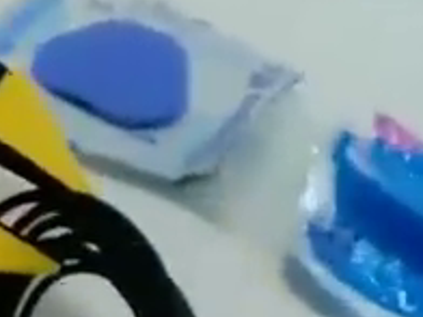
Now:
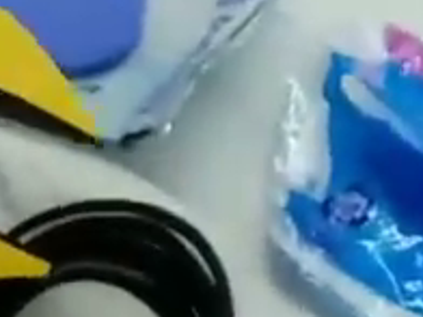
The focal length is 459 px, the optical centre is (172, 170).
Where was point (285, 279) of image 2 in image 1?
[299, 287]
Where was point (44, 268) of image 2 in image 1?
moved
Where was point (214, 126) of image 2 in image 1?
[245, 176]
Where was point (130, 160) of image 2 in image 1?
[181, 197]
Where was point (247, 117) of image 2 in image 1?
[269, 172]
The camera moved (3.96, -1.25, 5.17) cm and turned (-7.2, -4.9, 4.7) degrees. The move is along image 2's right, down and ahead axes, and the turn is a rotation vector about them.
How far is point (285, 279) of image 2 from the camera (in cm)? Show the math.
Match in image 1: (299, 287)
Lens distortion: too large to triangulate
Estimated depth ≈ 14.0 cm
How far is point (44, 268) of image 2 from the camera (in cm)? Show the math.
Match in image 1: it moved, so can't triangulate
Estimated depth ≈ 12.0 cm
